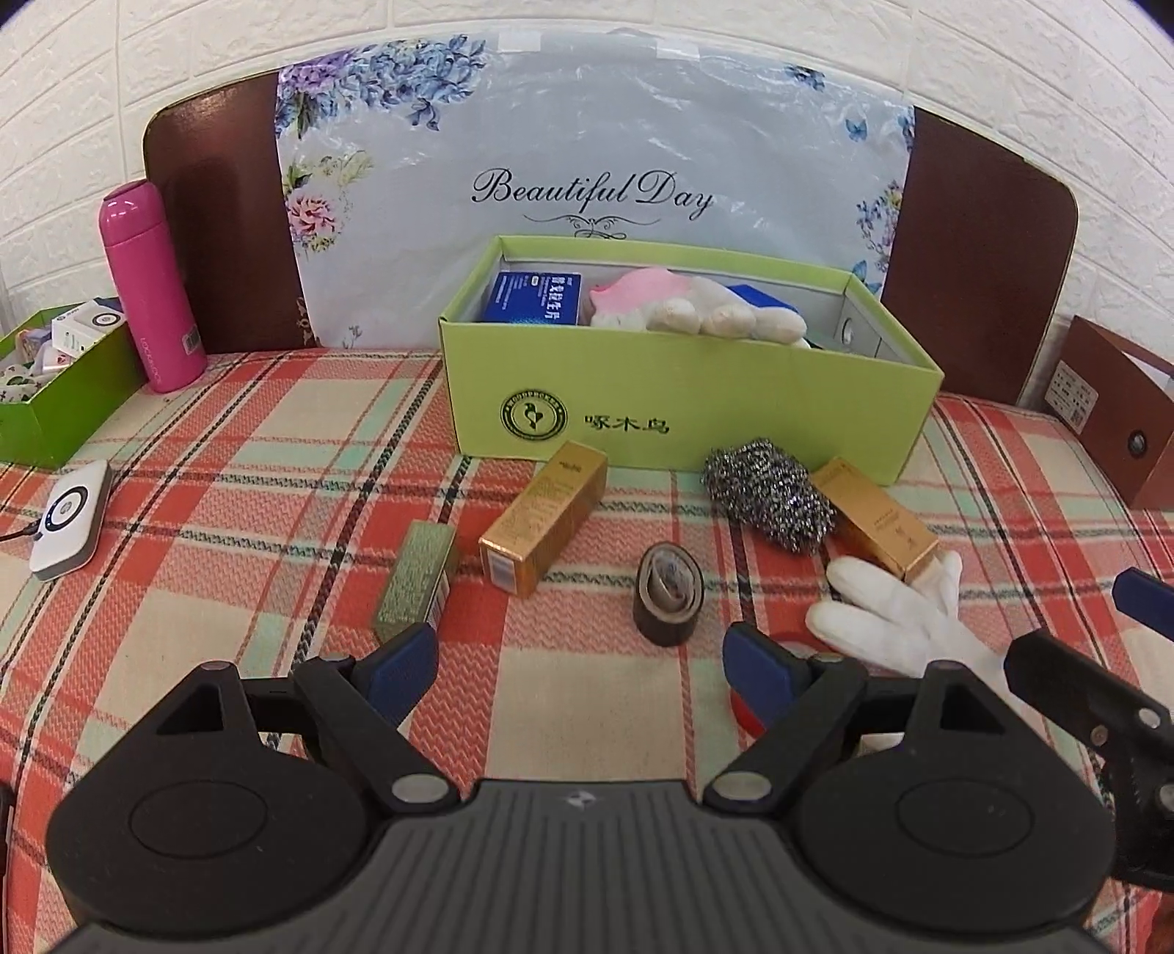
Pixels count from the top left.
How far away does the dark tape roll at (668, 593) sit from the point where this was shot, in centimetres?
I'd estimate 23.3 centimetres.

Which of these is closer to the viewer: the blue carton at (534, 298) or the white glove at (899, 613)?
The closer one is the white glove.

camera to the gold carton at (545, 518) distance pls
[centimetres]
Roughly 24.7 centimetres.

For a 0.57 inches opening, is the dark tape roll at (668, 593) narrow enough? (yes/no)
No

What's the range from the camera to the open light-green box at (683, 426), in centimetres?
Roughly 29.3 centimetres.

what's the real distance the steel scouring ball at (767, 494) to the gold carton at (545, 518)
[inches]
Just about 4.4 inches.

